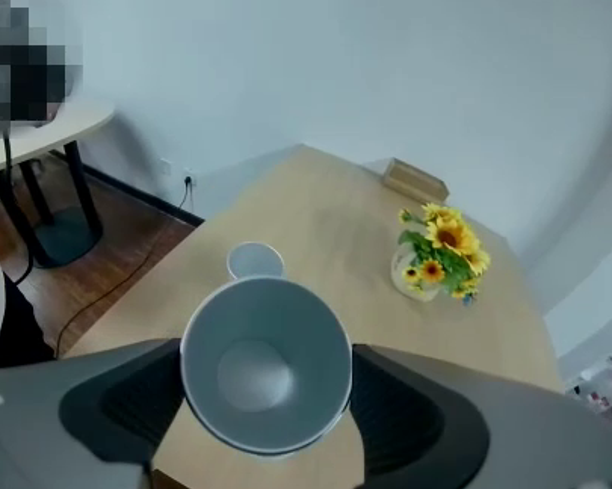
How far does point (x=451, y=180) sit from point (x=469, y=331) (cm)?
Just about 63.3 cm.
How far apart are point (x=272, y=33) and point (x=414, y=127) in real space, point to point (cm)?
I get 63.2 cm.
Of the two, point (x=416, y=314) and point (x=272, y=33), which is closest to the camera?
Should be point (x=416, y=314).
Which has more distance from the camera: point (x=115, y=107) or point (x=451, y=180)?
It would be point (x=115, y=107).
